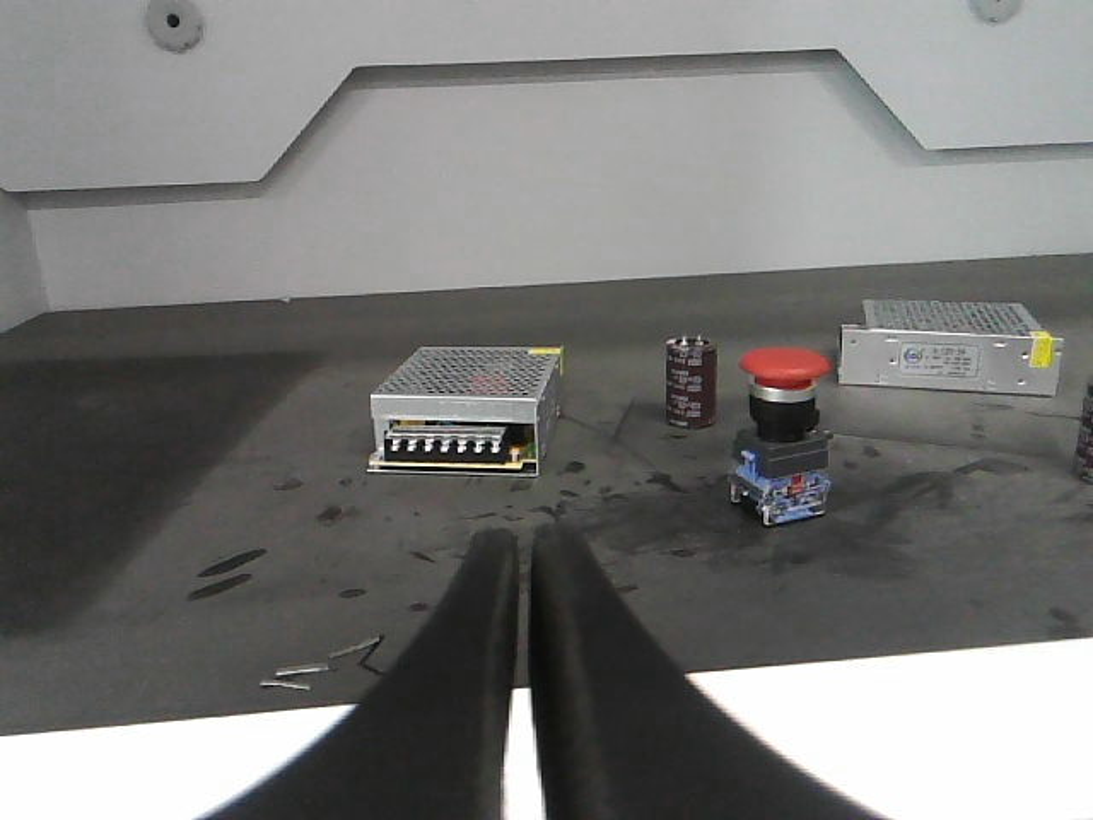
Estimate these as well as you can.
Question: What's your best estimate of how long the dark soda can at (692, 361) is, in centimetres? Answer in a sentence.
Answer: It's about 5.5cm long.

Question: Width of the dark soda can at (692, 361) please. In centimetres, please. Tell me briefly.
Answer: roughly 2.9cm

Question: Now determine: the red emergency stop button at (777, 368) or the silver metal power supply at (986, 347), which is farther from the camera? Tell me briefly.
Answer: Looks like the silver metal power supply.

